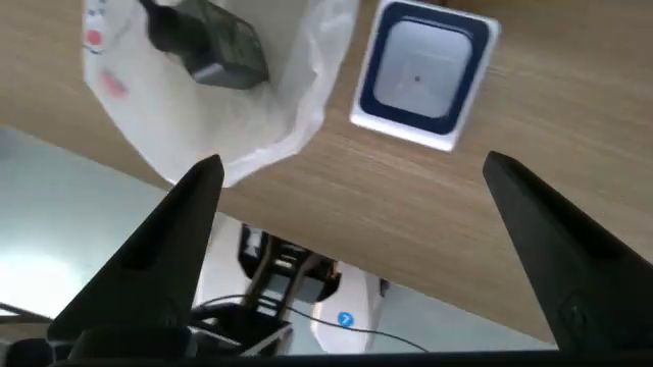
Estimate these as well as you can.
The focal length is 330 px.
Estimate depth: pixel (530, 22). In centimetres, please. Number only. 30.1
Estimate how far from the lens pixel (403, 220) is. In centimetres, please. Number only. 35.7
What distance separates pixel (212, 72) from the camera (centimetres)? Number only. 28.4
